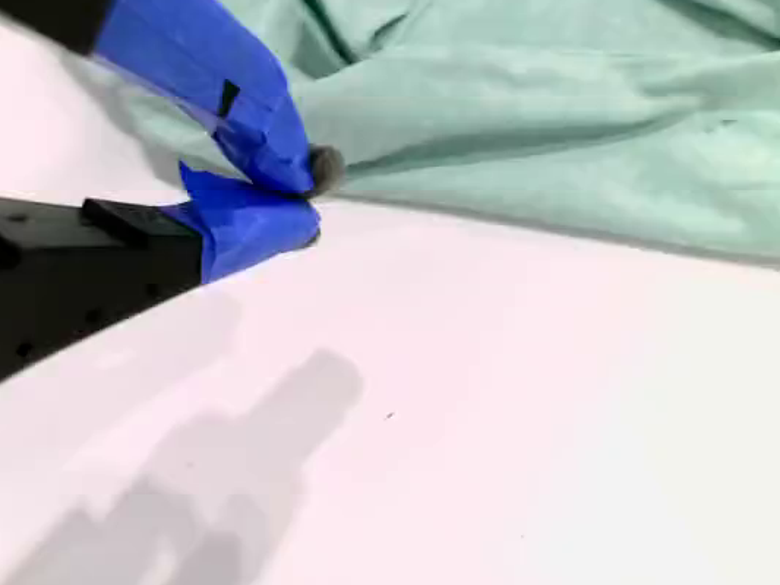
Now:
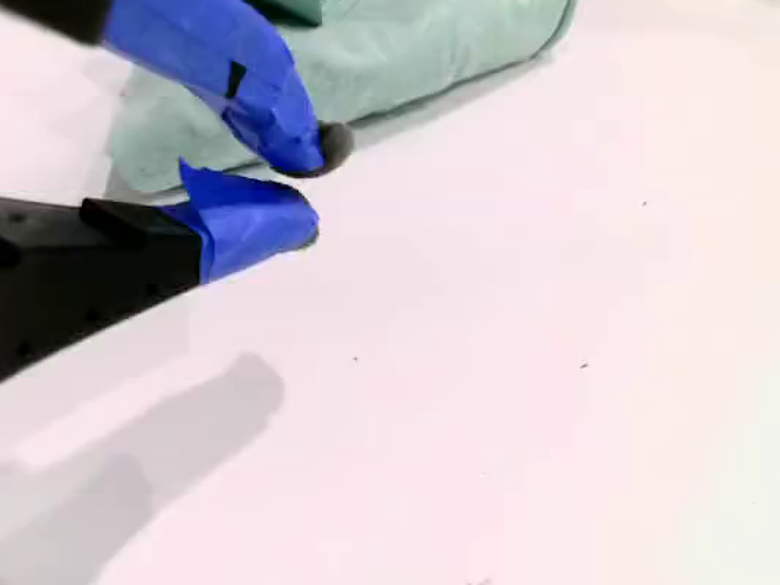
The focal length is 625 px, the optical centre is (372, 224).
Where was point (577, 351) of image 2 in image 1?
[439, 375]
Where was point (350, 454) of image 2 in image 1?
[245, 523]
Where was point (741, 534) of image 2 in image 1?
[571, 536]
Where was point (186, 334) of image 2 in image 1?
[97, 430]
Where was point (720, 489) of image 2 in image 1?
[557, 494]
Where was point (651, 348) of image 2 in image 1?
[506, 358]
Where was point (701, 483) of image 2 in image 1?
[541, 491]
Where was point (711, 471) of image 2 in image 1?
[550, 478]
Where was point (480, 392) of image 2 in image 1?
[354, 437]
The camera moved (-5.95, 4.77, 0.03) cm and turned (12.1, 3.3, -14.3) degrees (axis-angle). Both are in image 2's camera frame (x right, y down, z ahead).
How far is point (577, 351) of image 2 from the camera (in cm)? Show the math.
Same point in image 1: (439, 375)
Lens distortion: too large to triangulate
Estimated depth ≈ 16.1 cm
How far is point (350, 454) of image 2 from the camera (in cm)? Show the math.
Same point in image 1: (245, 523)
Lens distortion: too large to triangulate
Estimated depth ≈ 13.9 cm
